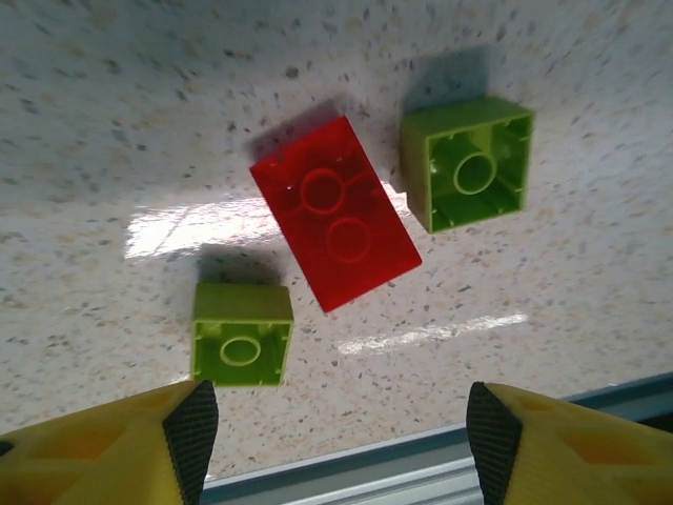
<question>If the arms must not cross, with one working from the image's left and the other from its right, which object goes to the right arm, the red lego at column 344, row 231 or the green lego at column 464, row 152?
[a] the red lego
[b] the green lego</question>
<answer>b</answer>
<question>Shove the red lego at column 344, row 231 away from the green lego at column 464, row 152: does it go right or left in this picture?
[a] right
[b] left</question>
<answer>b</answer>
